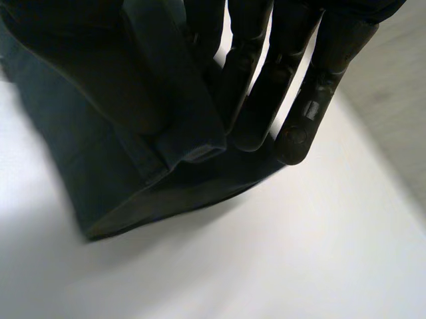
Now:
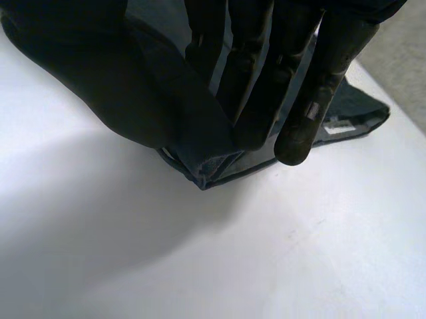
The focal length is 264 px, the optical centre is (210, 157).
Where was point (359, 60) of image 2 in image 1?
hidden
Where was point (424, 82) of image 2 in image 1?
[367, 92]
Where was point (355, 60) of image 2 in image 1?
hidden
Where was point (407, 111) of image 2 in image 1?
[352, 118]
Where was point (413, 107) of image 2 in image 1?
[357, 114]
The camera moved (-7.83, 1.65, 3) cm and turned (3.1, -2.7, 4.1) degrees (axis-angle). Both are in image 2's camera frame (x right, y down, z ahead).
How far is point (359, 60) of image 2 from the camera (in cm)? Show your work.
Match in image 1: hidden, so can't triangulate
Depth by eye ≈ 62.0 cm
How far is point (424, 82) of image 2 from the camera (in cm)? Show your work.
Match in image 1: (367, 92)
Lens distortion: small
Corrected for the turn = (367, 92) rotated by (-3.1, 2.7, -4.1) degrees = (377, 94)
Disparity in x = 377 - 424 = -47 px
Pixels from centre = 377 - 210 = 167 px
Depth = (focal length · move right - pixels from centre · move ahead) / disparity = (264 · (-7.83) - 167 · 3) / (-47) = (-2067.12 - 501) / (-47) = -2568.12 / (-47) = 54.6 cm
